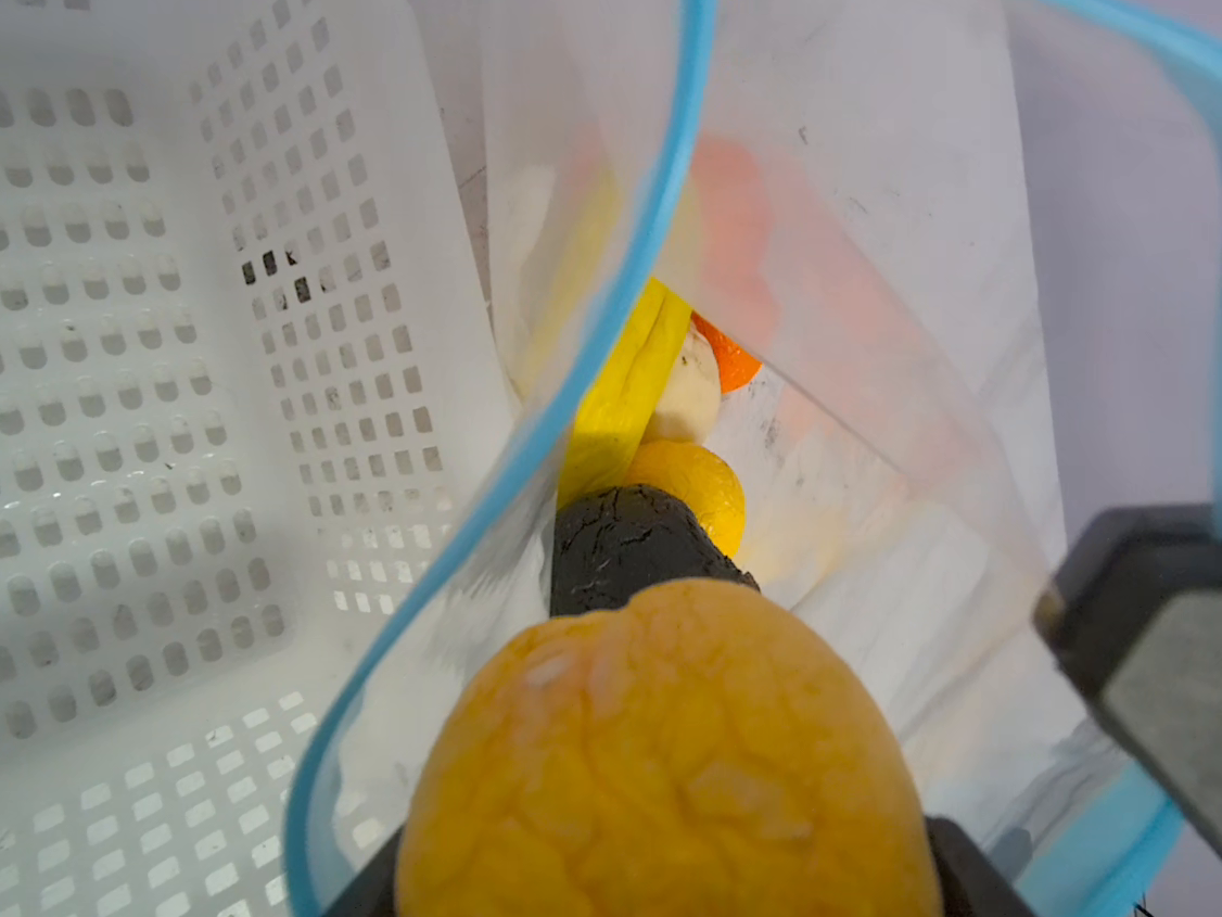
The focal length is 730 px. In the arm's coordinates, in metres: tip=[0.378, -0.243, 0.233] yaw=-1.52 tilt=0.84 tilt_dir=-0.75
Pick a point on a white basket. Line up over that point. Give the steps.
White basket: pixel (85, 405)
Where the gripper would land: (678, 871)
Offset right in the image: about -0.062 m
Offset up in the image: about 0.074 m
Image right, in the arm's axes = (cos(yaw), sin(yaw)) = (cos(-1.52), sin(-1.52)) = (0.051, -0.999)
Image up, in the arm's axes = (-sin(yaw), cos(yaw)) = (0.999, 0.051)
Move = offset right * image right + offset up * image up = -0.062 * (0.051, -0.999) + 0.074 * (0.999, 0.051) = (0.071, 0.066) m
Target = tip + move = (0.378, -0.243) + (0.071, 0.066) = (0.449, -0.177) m
Distance to move = sqrt(0.071^2 + 0.066^2) = 0.097 m
Lined up to begin with (within 0.02 m)? 0.097 >= 0.02, so no
